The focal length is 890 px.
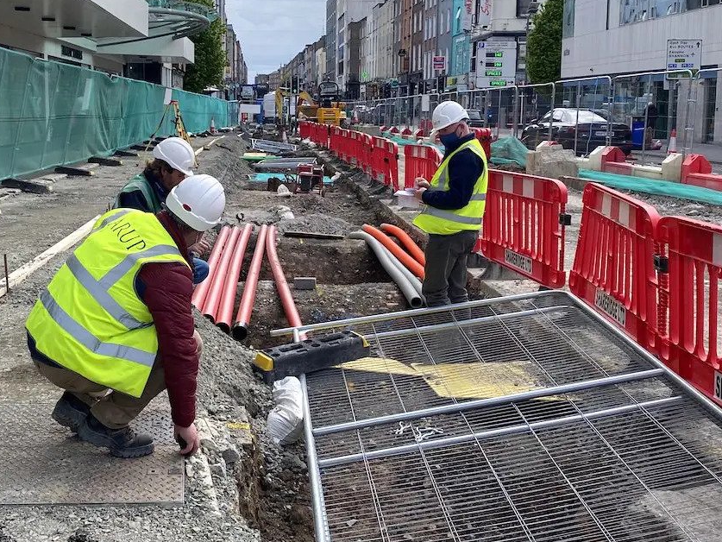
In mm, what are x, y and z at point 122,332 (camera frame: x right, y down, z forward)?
(-948, 245, 3492)

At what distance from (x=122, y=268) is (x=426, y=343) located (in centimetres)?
351

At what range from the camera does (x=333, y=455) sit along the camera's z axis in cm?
501

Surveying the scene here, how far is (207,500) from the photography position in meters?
3.73

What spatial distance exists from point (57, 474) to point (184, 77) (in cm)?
6509

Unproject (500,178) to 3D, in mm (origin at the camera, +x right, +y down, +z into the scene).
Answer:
(1433, -954, 9160)

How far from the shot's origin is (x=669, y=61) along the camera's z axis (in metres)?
26.1

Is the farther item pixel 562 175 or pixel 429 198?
pixel 562 175

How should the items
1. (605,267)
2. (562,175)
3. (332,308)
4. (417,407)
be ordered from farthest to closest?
(562,175), (332,308), (605,267), (417,407)

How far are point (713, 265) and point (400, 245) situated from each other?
687 centimetres

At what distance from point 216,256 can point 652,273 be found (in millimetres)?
5870

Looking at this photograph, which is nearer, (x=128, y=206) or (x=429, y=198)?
(x=128, y=206)

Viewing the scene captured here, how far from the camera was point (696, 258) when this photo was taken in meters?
5.12

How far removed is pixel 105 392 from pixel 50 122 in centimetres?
1244

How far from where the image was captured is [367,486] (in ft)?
15.6

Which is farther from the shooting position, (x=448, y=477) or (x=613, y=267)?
(x=613, y=267)

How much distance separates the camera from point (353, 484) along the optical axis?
4.75 meters

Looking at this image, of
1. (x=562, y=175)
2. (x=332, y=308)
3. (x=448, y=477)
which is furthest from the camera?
(x=562, y=175)

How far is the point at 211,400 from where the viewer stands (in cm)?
514

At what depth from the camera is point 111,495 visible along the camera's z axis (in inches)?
139

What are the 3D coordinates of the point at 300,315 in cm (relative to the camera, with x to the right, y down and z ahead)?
(-61, 45, 893)

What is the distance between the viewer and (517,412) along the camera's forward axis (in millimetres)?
5218

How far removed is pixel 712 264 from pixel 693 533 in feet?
5.19
